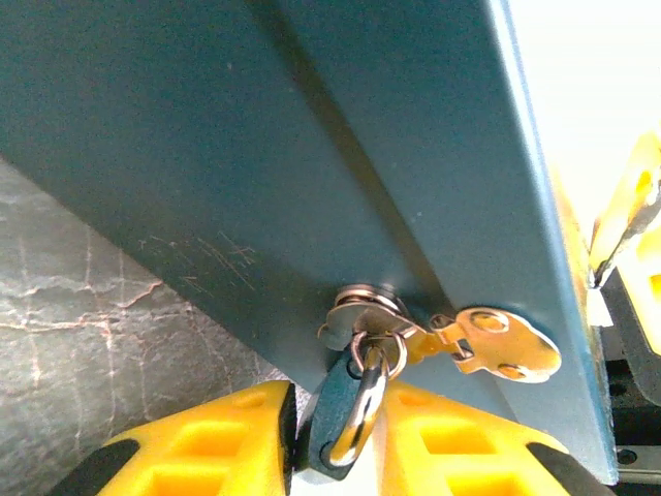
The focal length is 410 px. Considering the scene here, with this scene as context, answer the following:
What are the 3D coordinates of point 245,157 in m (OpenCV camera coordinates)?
(-0.011, -0.012, 0.055)

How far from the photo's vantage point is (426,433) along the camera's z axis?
0.229 feet

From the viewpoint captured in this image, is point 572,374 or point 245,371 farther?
point 245,371

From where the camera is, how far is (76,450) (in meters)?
0.07

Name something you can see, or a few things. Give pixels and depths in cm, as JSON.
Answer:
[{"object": "small dark-blue metal padlock", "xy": [327, 420], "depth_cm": 7.9}, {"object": "blue tin box", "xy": [259, 156], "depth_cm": 5.5}]

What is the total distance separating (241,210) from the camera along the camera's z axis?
0.06 meters

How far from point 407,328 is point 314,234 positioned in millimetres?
24

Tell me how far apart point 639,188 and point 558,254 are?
7.4 cm

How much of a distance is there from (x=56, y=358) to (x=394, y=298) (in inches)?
2.30

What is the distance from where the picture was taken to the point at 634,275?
10.4 cm

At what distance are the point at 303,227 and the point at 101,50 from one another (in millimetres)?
34

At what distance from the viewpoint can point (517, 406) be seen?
82 mm

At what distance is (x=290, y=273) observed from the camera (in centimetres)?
7.3

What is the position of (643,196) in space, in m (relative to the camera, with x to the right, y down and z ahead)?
(0.080, -0.013, 0.101)

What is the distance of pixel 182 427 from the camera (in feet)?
0.23

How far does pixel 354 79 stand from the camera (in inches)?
1.68

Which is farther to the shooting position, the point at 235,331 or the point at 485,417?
the point at 235,331
